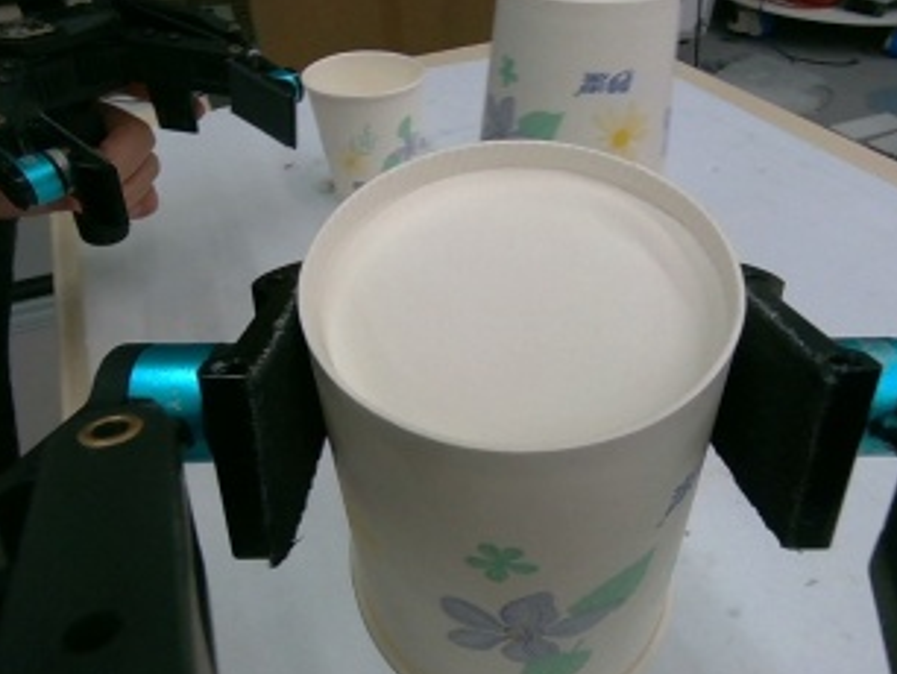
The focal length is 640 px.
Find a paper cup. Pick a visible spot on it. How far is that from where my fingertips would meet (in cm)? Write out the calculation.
Where the fingertips would meet: at (510, 376), depth ~ 11.2 cm
Paper cup: at (581, 42), depth ~ 17.2 cm
Ahead = object depth - fingertip depth = 17.2 - 11.2 = 6.0 cm
Right of the fingertips ~ 2.4 cm
Down from the fingertips ~ -8.7 cm
Total distance = sqrt(ahead**2 + right**2 + down**2) = sqrt(6.0**2 + 2.4**2 + (-8.7)**2) = 10.8 cm
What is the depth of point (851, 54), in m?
2.374
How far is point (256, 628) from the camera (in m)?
0.217
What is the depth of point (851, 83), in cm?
217.9
